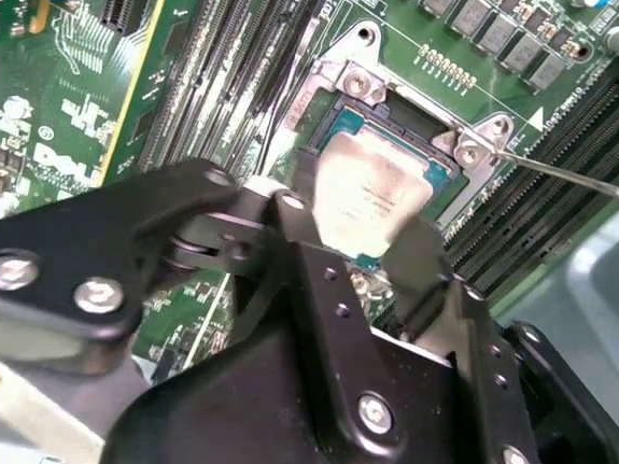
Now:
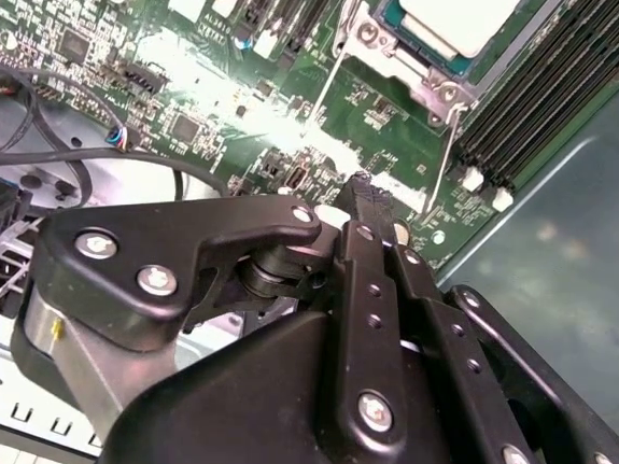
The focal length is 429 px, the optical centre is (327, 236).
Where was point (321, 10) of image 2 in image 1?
hidden
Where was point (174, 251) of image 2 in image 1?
on the gripper
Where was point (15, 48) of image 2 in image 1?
out of view
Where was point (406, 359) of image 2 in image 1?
on the gripper
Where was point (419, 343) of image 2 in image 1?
on the gripper
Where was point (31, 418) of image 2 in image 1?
out of view
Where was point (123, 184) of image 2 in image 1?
hidden
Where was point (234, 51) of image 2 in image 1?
hidden
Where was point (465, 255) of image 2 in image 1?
hidden
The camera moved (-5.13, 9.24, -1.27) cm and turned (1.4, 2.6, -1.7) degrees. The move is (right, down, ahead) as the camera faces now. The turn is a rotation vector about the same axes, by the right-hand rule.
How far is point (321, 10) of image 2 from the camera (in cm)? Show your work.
In image 1: hidden, so can't triangulate
Estimated depth ~ 18.2 cm
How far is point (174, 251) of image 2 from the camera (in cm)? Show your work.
In image 1: it moves with the camera, so can't triangulate
Estimated depth ~ 7.8 cm
